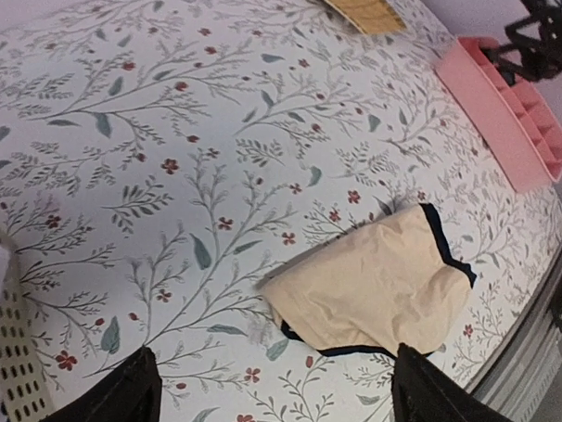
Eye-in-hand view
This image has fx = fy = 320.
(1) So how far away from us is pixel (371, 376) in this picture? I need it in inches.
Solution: 11.0 in
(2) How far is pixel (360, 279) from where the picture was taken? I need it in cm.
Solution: 29.8 cm
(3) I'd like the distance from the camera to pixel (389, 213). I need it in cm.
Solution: 35.3 cm
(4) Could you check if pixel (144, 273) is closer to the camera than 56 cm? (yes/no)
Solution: yes
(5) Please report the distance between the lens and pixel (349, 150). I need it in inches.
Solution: 14.4 in
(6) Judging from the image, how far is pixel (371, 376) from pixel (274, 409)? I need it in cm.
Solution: 10.3 cm
